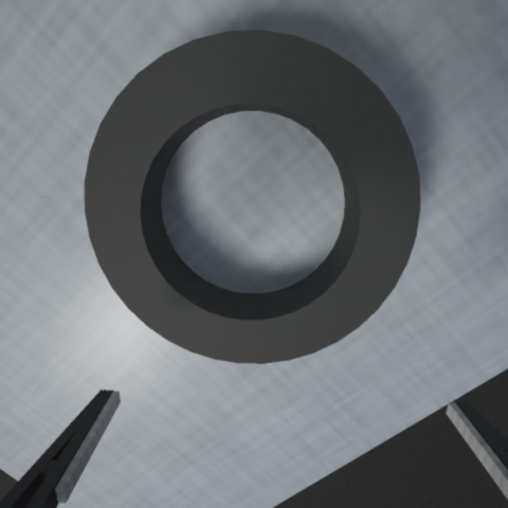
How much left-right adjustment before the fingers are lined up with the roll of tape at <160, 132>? For the roll of tape: 3.9 cm to the left.
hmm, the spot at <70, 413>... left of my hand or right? I'd say left.
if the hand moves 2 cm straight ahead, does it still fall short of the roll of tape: yes
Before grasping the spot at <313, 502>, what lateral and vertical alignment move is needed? 2.5 cm to the right and 11.8 cm down.
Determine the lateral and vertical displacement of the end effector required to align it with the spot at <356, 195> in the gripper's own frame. Shift it 2.6 cm to the right and 5.8 cm up.
